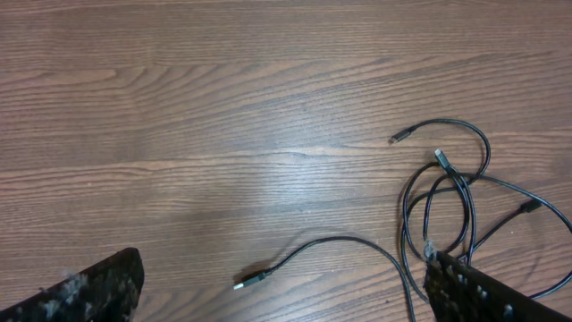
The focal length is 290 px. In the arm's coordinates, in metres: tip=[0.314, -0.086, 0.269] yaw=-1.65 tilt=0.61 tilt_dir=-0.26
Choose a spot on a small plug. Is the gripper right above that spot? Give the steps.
Small plug: pixel (259, 275)
Going straight down, the gripper lands at: (258, 219)
Gap right in the image ≈ 0.002 m
Gap up in the image ≈ -0.066 m
Image right, in the arm's axes = (cos(yaw), sin(yaw)) = (cos(-1.65), sin(-1.65)) = (-0.079, -0.997)
Image up, in the arm's axes = (-sin(yaw), cos(yaw)) = (0.997, -0.079)
Move = gap right · image right + gap up · image up = 0.002 · (-0.079, -0.997) + (-0.066) · (0.997, -0.079) = (-0.066, 0.003) m
New position = tip + move = (0.314, -0.086) + (-0.066, 0.003) = (0.248, -0.083) m
Distance to move = √((-0.066)² + 0.003²) = 0.066 m
Lined up (within 0.02 m)? 0.066 ≥ 0.02, so no
